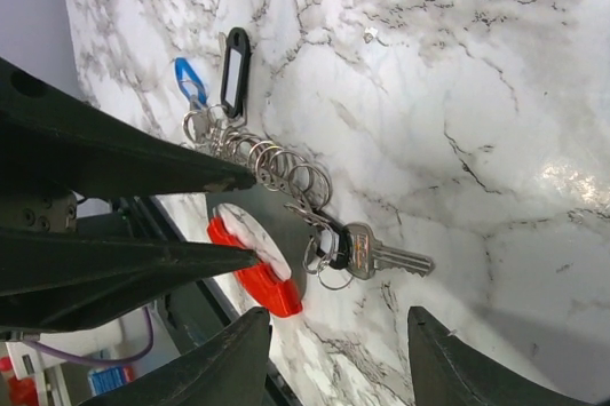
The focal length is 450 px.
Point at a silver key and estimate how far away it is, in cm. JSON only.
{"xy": [371, 256], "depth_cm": 19.3}
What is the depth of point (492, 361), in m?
0.095
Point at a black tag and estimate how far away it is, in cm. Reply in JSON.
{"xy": [234, 88], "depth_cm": 25.2}
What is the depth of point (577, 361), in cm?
13.1
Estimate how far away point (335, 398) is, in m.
0.248
